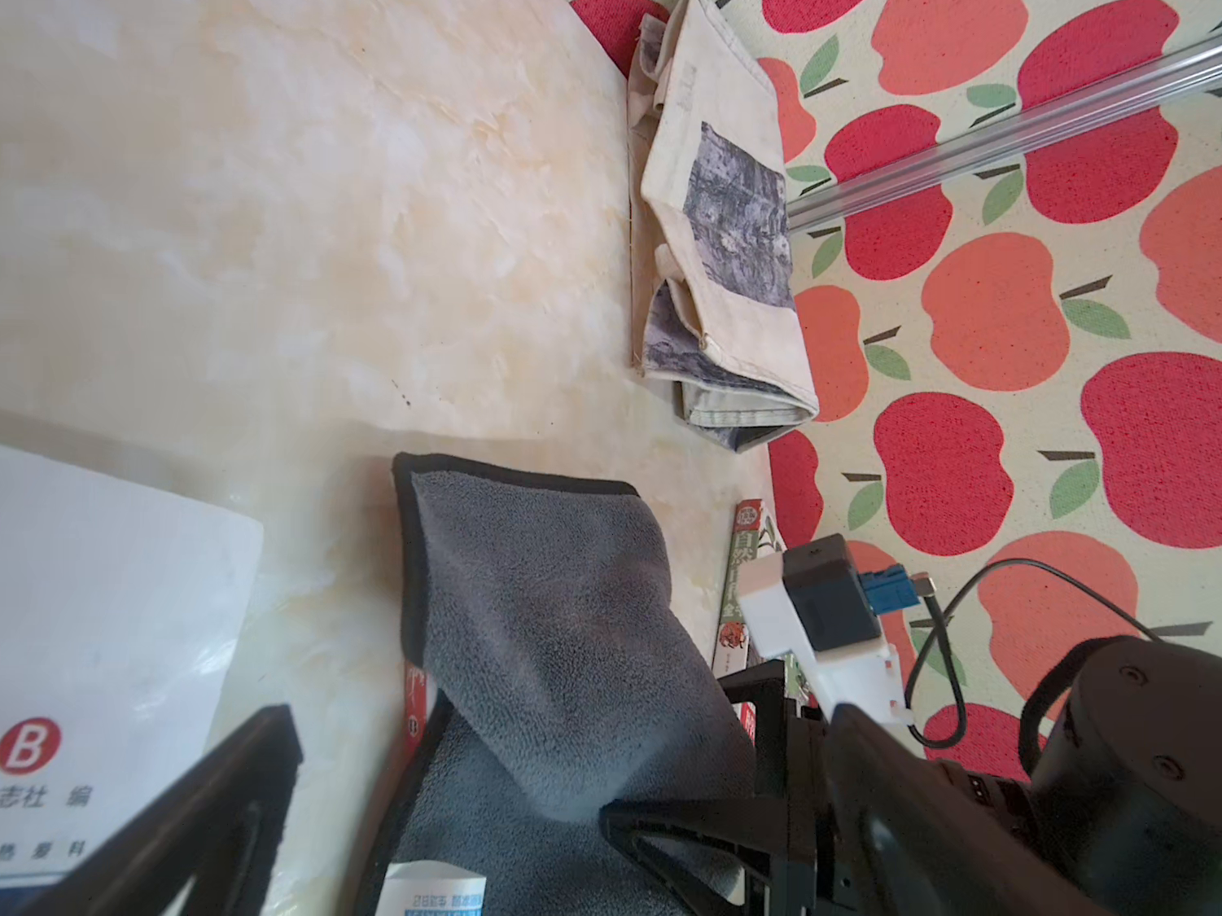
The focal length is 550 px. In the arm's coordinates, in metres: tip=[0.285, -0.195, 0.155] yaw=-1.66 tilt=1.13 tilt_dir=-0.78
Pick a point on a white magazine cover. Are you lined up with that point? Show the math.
White magazine cover: pixel (0, 584)
Going straight down, the gripper lands at: (202, 670)
Gap right in the image ≈ -0.056 m
Gap up in the image ≈ 0.023 m
Image right, in the arm's axes = (cos(yaw), sin(yaw)) = (cos(-1.66), sin(-1.66)) = (-0.089, -0.996)
Image up, in the arm's axes = (-sin(yaw), cos(yaw)) = (0.996, -0.089)
Move = gap right × image right + gap up × image up = -0.056 × (-0.089, -0.996) + 0.023 × (0.996, -0.089) = (0.028, 0.054) m
Target = tip + move = (0.285, -0.195) + (0.028, 0.054) = (0.313, -0.141) m
Distance to move = √(0.028² + 0.054²) = 0.061 m
Lined up (within 0.02 m)? 0.061 ≥ 0.02, so no
